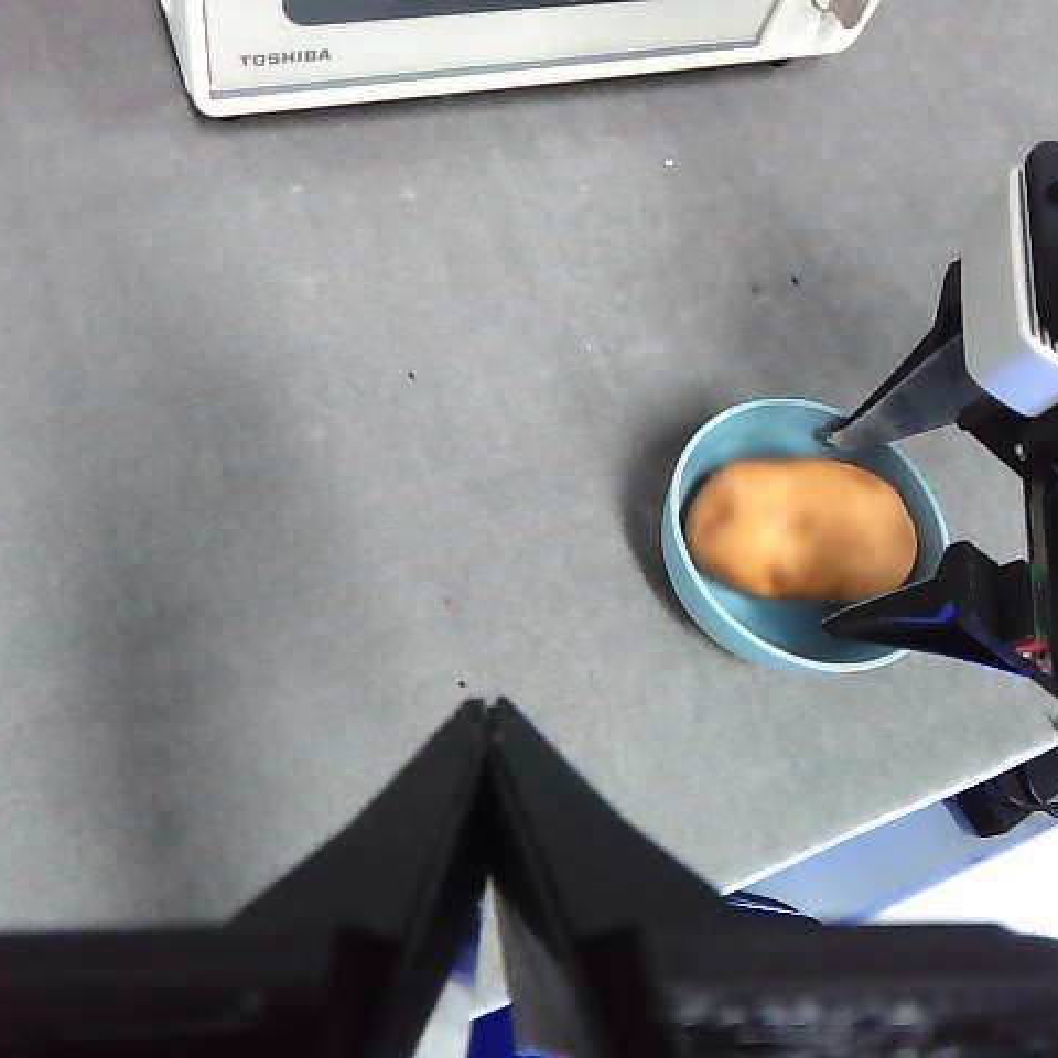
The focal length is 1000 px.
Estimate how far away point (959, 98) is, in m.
0.598
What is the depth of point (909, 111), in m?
0.586
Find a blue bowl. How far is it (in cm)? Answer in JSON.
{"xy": [774, 633], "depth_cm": 42.7}
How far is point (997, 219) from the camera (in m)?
0.313
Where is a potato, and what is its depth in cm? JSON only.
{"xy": [774, 527], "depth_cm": 40.4}
